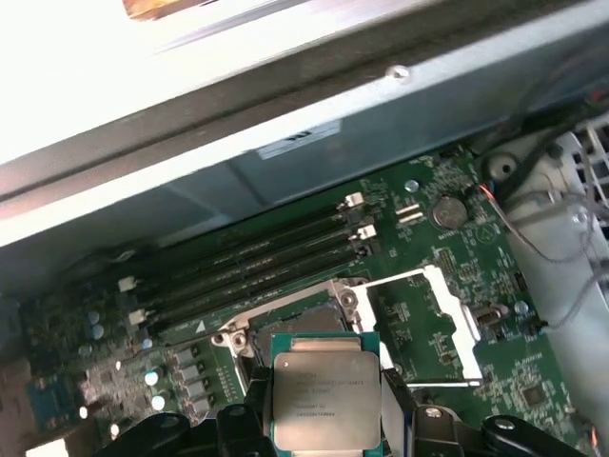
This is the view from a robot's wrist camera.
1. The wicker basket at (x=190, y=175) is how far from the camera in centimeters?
no wicker basket in this image
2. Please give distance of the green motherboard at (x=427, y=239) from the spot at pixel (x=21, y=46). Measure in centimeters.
32
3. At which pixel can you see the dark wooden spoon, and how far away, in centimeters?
no dark wooden spoon in view
